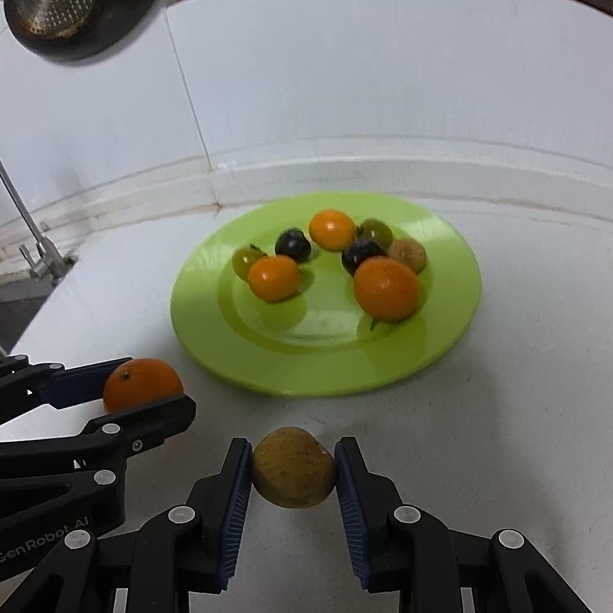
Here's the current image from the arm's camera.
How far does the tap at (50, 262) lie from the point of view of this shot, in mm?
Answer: I'd say 365 mm.
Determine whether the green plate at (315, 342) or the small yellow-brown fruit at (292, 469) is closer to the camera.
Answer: The small yellow-brown fruit sits closer.
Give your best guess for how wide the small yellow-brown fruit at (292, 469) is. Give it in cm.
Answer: About 2.7 cm across.
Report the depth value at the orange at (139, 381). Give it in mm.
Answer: I'd estimate 144 mm.
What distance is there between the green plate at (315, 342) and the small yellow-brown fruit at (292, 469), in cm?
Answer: It's about 12.0 cm.
